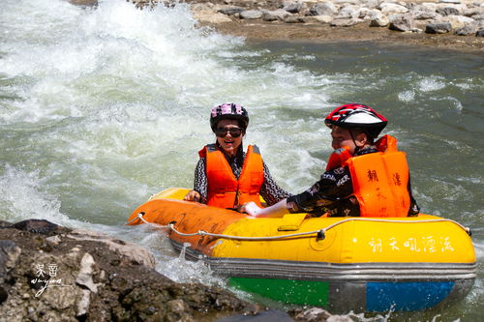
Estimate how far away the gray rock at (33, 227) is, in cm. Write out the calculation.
Endpoints: (14, 223), (58, 230)
True size ≈ 27.7 cm
Apparent size = √((58 − 14)² + (230 − 223)²) = 45 px
Focal length ≈ 650 px
Depth = focal length × true size / apparent size = 650 × 27.7 / 45 = 400.1 cm
